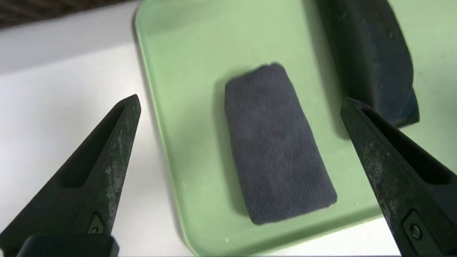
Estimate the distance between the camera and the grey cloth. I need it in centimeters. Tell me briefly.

That's 21.0 cm.

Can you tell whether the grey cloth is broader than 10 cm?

no

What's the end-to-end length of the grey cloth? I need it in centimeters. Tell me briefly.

Roughly 11.9 cm.

